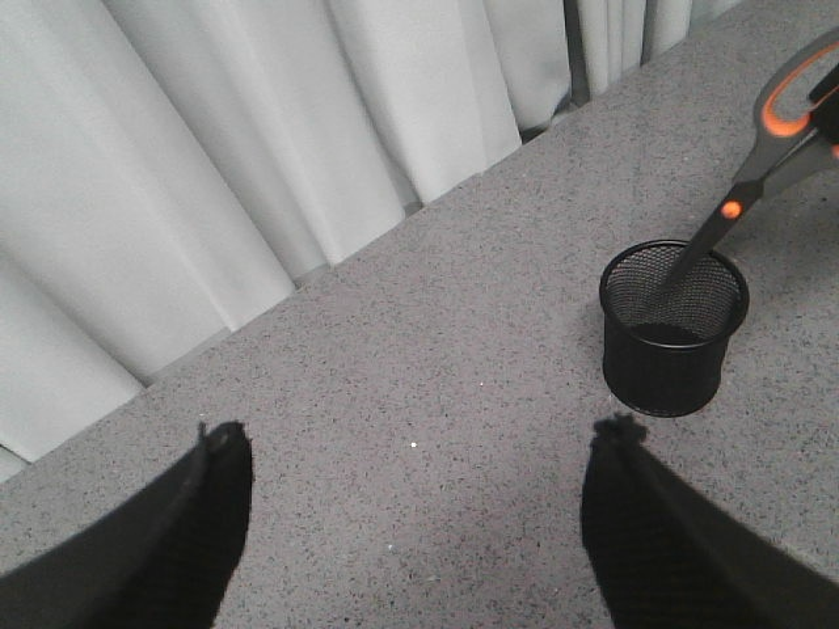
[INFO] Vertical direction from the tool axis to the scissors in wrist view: up
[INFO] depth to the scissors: 361 mm
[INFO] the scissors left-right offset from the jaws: right 210 mm
